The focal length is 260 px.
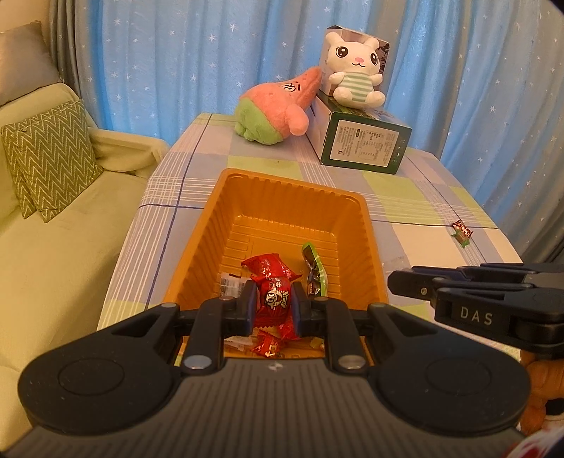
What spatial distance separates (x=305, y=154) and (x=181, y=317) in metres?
0.54

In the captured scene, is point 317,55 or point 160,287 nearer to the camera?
point 160,287

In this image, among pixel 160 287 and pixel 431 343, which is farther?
pixel 160 287

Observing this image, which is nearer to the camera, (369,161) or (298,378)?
(298,378)

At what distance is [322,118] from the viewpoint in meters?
0.55

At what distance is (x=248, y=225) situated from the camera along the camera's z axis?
38.8 cm

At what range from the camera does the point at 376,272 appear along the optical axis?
0.892 feet

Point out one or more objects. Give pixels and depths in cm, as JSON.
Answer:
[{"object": "green box", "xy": [367, 147], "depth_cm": 54.2}, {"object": "red snack packet", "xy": [275, 299], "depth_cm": 14.1}, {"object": "orange tray", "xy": [212, 225], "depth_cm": 30.1}, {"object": "sofa", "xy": [63, 225], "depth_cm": 72.4}, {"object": "white rabbit plush", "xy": [354, 75], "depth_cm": 47.3}]

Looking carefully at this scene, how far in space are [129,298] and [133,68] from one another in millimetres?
1059

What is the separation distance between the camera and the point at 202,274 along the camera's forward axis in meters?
0.27

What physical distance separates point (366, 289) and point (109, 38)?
4.223 ft

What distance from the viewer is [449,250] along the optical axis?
418mm

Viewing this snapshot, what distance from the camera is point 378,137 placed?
52.7cm

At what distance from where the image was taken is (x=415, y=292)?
0.17 metres

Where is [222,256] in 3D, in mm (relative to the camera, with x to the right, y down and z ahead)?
(-68, 44, 335)

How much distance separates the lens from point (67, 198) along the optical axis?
79.2 cm

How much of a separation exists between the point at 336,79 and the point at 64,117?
985 mm

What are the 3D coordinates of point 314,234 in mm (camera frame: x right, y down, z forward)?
(60, 18, 397)
